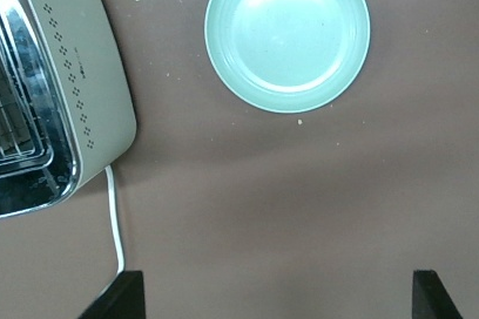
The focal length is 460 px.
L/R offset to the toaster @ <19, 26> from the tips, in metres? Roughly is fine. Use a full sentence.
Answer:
Lining my fingers up with the toaster @ <19, 26> takes a sideways move of 0.24 m to the left.
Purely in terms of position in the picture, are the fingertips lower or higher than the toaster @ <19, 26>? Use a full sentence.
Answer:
In the picture, the fingertips appear lower than the toaster @ <19, 26>.
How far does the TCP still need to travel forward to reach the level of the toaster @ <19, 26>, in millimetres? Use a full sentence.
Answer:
Moving straight along its axis, the tool tip reaches the level of the toaster @ <19, 26> after 229 mm.
